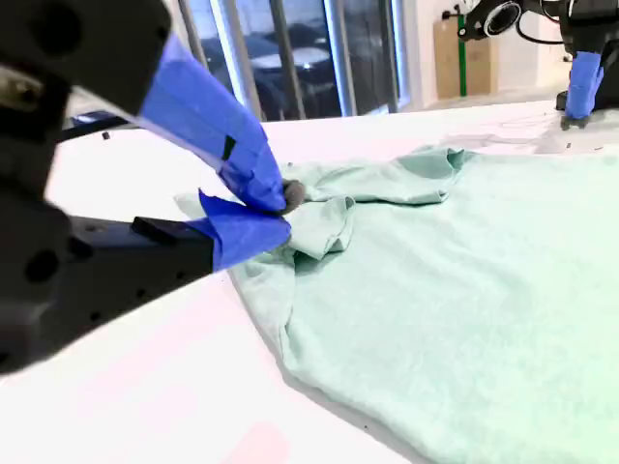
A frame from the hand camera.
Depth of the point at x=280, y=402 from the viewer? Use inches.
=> 5.7 inches
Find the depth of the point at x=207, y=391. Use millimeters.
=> 155 millimeters
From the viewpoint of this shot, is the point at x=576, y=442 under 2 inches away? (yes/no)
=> no
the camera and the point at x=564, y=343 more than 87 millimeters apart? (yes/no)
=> yes
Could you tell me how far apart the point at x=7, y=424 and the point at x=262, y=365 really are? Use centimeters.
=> 9.3 centimeters
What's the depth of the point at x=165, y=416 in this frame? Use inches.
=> 5.8 inches
